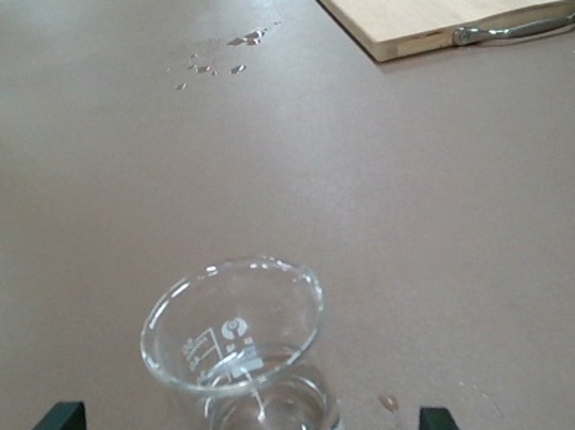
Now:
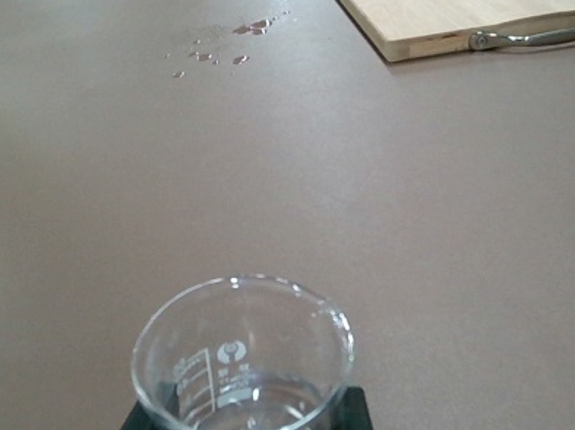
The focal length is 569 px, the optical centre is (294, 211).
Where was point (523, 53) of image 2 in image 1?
[503, 45]
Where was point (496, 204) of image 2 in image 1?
[487, 180]
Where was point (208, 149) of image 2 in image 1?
[216, 152]
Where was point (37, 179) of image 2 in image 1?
[58, 190]
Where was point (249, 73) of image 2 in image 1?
[247, 81]
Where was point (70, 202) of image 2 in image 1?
[93, 208]
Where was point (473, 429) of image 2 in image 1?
[479, 370]
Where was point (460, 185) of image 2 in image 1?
[453, 166]
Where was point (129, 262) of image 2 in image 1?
[154, 256]
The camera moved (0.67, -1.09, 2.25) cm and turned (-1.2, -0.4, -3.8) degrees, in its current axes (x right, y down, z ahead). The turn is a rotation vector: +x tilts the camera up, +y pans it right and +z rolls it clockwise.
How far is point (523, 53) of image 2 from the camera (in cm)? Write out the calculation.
Same point in image 1: (503, 45)
Lens distortion: small
With the camera's turn undone = (503, 45) rotated by (1.2, 0.4, 3.8) degrees = (520, 46)
Disparity in y = 46 − 53 = -7 px, too small to triangulate
Estimated depth ≈ 39.3 cm
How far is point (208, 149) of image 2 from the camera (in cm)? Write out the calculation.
Same point in image 1: (216, 152)
Lens distortion: small
With the camera's turn undone = (216, 152) rotated by (1.2, 0.4, 3.8) degrees = (224, 135)
Disparity in x = 224 − 208 = 16 px
Pixels from centre = 224 − 294 = -70 px
Depth = (focal length × move right − pixels from centre × move ahead) / disparity = (569 × 0.67 − (-70) × 2.25) / 16 = (381.23 − (-157.5)) / 16 = 538.73 / 16 = 33.7 cm
